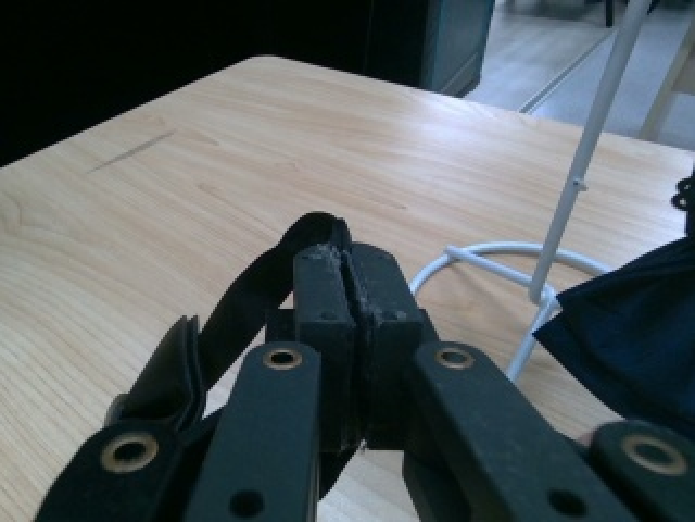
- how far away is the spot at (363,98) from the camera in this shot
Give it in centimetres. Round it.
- About 46 cm.
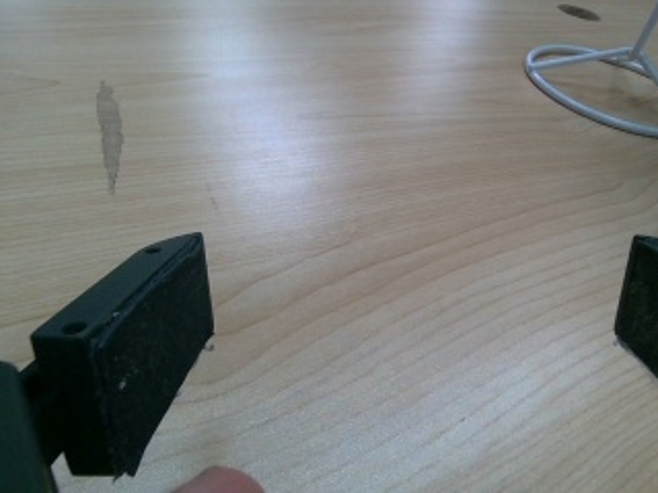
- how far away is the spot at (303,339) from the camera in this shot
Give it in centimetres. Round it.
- About 14 cm.
